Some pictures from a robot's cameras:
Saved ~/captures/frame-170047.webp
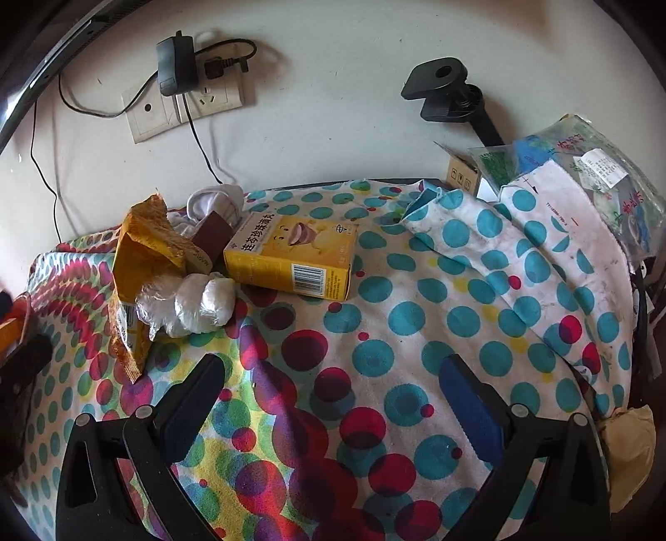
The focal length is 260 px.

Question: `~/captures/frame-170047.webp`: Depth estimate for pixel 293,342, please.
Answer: 0.158 metres.

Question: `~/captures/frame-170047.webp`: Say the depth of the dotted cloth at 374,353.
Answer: 0.147 metres.

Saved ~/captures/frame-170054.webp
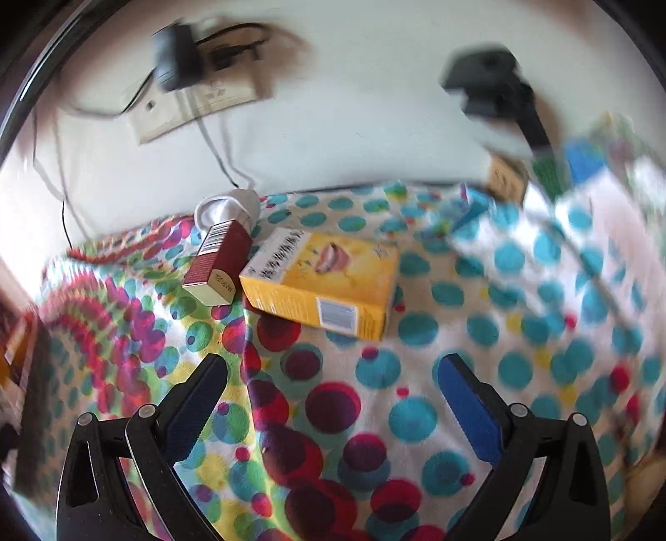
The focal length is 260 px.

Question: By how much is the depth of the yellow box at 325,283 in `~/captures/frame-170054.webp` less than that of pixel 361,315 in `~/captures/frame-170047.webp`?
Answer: 0.032 metres.

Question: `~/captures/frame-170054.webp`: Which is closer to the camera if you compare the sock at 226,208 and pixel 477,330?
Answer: Pixel 477,330.

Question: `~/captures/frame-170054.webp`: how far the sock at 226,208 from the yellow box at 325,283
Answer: 0.126 metres.

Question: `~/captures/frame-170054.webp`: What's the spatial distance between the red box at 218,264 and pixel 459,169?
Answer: 0.280 metres.

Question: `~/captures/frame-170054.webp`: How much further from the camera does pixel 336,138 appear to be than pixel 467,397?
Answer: 0.168 metres.

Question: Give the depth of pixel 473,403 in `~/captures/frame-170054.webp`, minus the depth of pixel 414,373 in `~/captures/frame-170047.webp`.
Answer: -0.062 metres.

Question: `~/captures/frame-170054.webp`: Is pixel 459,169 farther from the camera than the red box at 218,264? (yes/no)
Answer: Yes.

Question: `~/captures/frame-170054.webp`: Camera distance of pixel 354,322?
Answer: 0.135 metres.

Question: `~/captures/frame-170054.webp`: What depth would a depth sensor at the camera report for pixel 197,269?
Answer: 0.167 metres.

